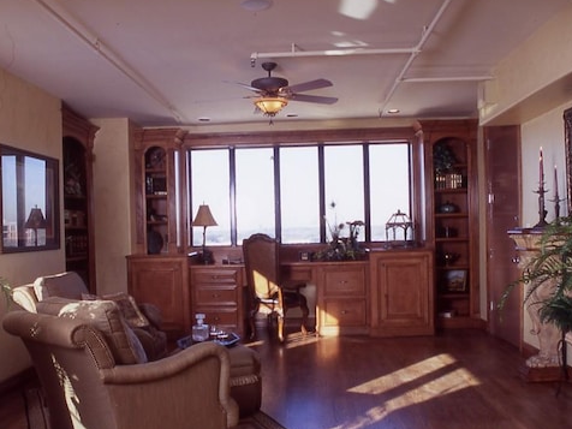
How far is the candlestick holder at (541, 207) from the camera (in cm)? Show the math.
Endpoints: (541, 181), (541, 227)
Actual size ~ 36.7 cm
Apparent size = 227 - 181 = 46 px
Focal length ~ 530 px
Distance from the camera = focal length * actual size / apparent size = 530 * 36.7 / 46 = 422.8 cm
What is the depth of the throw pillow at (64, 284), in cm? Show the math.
Endpoints: (33, 287), (86, 286)
Actual size ~ 39.1 cm
Apparent size = sqrt((86 - 33)**2 + (287 - 286)**2) = 53 px
Distance from the camera = focal length * actual size / apparent size = 530 * 39.1 / 53 = 391.0 cm
